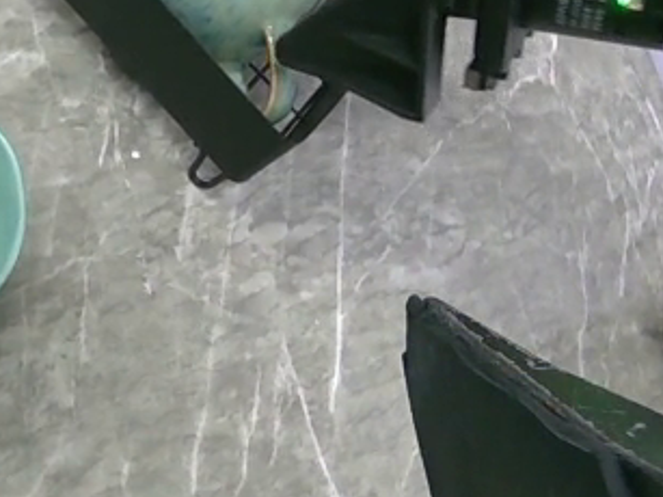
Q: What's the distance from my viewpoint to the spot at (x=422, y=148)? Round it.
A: 59cm.
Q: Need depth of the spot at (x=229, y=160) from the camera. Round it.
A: 43cm.
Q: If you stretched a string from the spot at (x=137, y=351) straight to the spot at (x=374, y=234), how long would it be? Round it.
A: 19cm.
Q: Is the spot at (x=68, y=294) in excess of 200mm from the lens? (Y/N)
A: Y.
